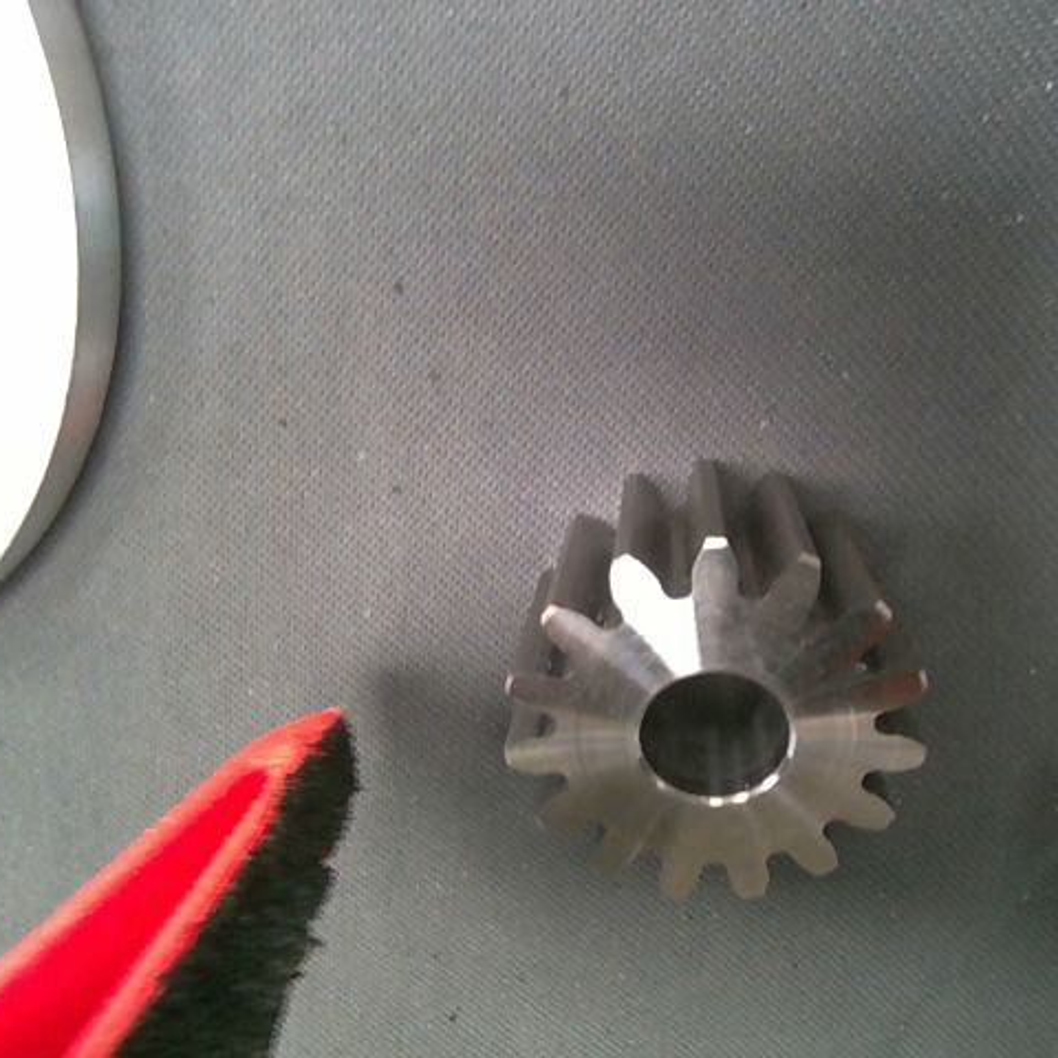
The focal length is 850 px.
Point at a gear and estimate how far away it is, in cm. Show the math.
Pixel: (671, 737)
Opposite edges: (634, 859), (809, 522)
Apparent span = sqrt((809 - 634)^2 + (859 - 522)^2) = 380 px
Real span: about 4.2 cm
Depth = focal length * real span / apparent span = 850 * 4.2 / 380 = 9.4 cm
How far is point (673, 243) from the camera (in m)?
0.091
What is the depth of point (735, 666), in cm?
8.2
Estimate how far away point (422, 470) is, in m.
0.102
